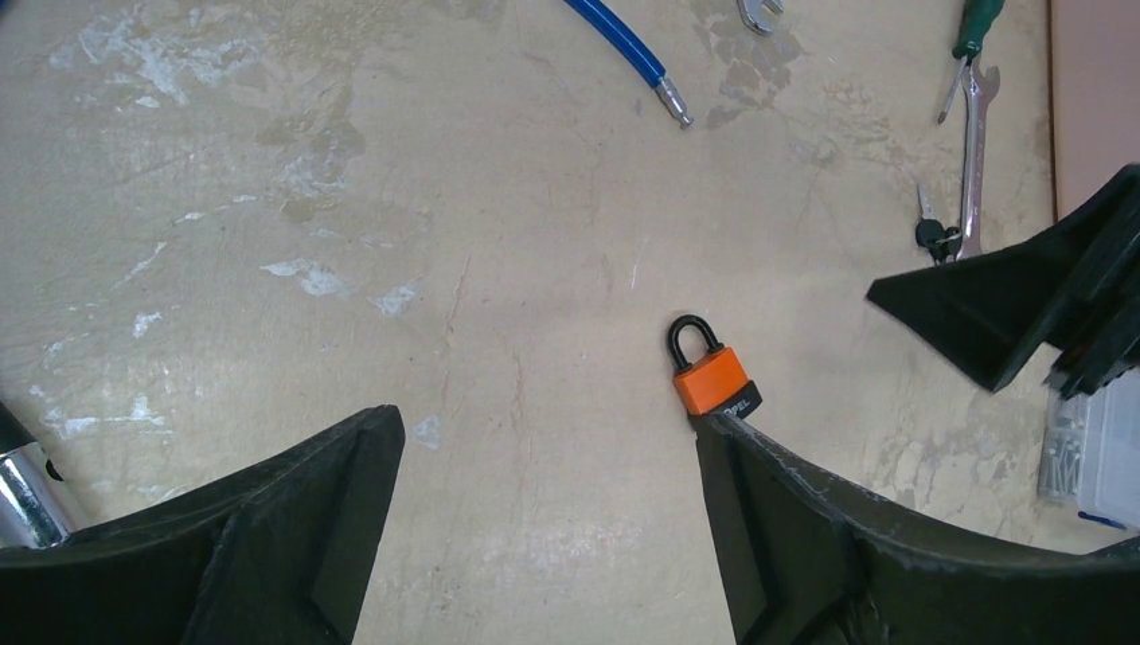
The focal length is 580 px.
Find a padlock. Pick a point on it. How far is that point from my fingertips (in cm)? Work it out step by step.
Where the fingertips would meet: pixel (547, 422), depth ≈ 14.8 cm
Padlock: pixel (714, 386), depth ≈ 35.1 cm
Ahead = object depth - fingertip depth = 35.1 - 14.8 = 20.3 cm
Right of the fingertips ≈ 9.0 cm
Down from the fingertips ≈ 1.1 cm
Straight-line distance = √(ahead² + right² + down²) = √(20.3² + 9.0² + 1.1²) = 22.2 cm
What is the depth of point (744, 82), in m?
0.401
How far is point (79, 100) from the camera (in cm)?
24.5
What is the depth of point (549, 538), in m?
0.323
